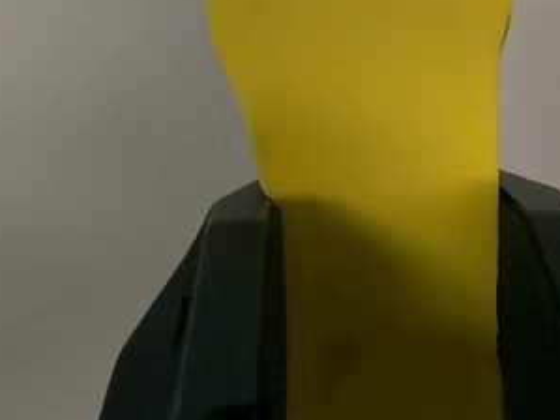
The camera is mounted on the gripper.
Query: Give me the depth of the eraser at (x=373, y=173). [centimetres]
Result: Roughly 8.5 centimetres from the viewpoint.
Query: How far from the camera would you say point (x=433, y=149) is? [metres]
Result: It's roughly 0.085 metres from the lens.
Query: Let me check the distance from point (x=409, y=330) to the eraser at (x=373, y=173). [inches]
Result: About 0.7 inches apart.
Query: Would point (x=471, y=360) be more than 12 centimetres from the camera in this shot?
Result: No
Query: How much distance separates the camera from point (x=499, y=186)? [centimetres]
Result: Roughly 8.7 centimetres from the viewpoint.
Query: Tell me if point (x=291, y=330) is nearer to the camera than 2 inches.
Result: No
